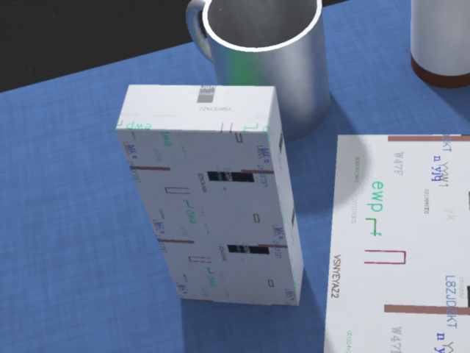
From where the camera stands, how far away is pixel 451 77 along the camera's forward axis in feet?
2.338

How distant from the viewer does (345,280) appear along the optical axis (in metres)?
0.628

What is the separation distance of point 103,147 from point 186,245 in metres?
0.191

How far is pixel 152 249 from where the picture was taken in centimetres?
66.8

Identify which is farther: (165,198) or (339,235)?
(339,235)

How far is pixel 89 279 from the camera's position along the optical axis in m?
0.660

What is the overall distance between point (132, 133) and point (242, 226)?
0.328 ft

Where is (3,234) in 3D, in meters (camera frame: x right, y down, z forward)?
(-0.182, 0.045, 0.698)

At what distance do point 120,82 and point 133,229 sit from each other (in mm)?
161

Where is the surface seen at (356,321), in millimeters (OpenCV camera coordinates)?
(83, 99, 607)

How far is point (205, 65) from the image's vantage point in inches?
30.71

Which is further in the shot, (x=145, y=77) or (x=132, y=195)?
(x=145, y=77)

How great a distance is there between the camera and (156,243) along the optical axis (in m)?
0.672

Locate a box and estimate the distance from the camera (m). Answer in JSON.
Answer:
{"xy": [216, 190], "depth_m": 0.523}

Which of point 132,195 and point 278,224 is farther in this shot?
point 132,195

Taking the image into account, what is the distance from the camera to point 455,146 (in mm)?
686

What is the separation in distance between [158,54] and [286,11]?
141mm

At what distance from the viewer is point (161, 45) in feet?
6.304
